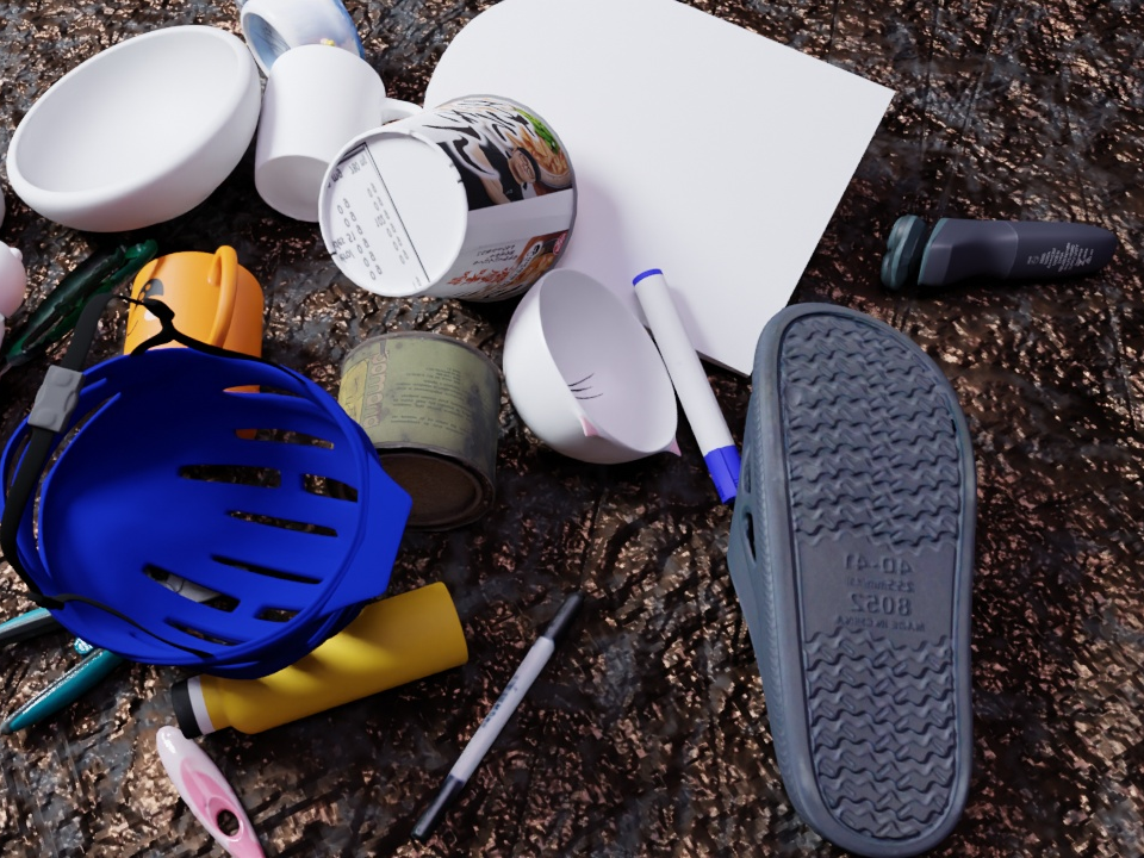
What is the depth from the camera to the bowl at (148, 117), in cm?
73.0
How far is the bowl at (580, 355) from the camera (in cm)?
61.0
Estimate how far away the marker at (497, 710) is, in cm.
54.6
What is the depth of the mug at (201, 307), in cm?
62.1
